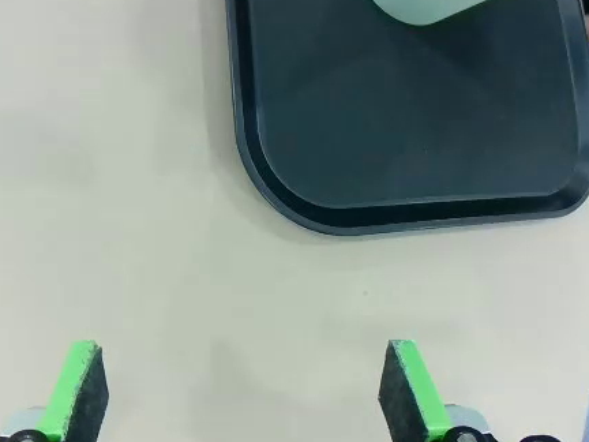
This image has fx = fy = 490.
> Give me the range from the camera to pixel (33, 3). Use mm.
That's 231 millimeters.
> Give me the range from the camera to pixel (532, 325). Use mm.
That's 320 millimeters.
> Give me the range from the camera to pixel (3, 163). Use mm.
That's 231 millimeters.
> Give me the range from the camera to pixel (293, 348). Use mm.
That's 276 millimeters.
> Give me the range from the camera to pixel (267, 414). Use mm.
That's 273 millimeters.
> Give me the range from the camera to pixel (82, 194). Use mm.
That's 243 millimeters.
